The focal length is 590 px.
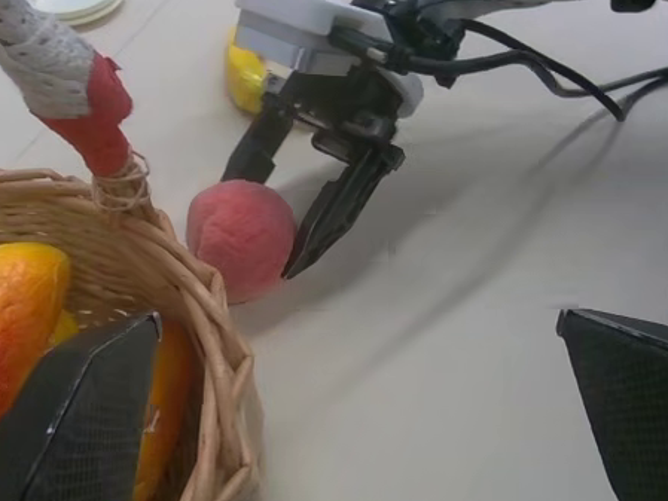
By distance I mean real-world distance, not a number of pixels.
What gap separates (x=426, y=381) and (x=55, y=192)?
0.590 feet

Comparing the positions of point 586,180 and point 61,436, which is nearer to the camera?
point 61,436

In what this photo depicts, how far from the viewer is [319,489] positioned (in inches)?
9.57

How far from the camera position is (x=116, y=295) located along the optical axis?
9.06 inches

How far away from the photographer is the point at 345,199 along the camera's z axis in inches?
11.37

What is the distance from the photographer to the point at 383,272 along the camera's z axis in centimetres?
31.6

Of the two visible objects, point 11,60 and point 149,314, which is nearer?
point 149,314

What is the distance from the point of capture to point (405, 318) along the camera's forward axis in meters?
0.30

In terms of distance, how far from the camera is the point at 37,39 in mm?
130

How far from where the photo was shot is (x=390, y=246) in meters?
0.33

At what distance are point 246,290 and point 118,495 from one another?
205 millimetres

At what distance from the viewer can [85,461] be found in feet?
0.22

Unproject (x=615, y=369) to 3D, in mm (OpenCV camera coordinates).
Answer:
(41, 18, 88)

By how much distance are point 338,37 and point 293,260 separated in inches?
4.03

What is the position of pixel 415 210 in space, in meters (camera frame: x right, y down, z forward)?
(0.046, -0.023, 0.344)

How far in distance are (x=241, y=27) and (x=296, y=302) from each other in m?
0.13

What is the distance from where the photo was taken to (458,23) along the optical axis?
29.4cm

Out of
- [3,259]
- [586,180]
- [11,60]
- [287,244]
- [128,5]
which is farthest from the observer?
[128,5]

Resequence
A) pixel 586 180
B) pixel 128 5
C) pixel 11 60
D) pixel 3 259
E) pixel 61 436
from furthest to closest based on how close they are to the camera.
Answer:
pixel 128 5 > pixel 586 180 > pixel 3 259 > pixel 11 60 > pixel 61 436

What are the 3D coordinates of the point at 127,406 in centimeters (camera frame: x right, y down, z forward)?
(-3.0, 2.3, 8.3)

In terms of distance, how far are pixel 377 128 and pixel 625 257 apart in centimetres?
15.7

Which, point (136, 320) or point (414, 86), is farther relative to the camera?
point (414, 86)

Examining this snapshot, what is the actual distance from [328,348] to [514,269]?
0.11 metres
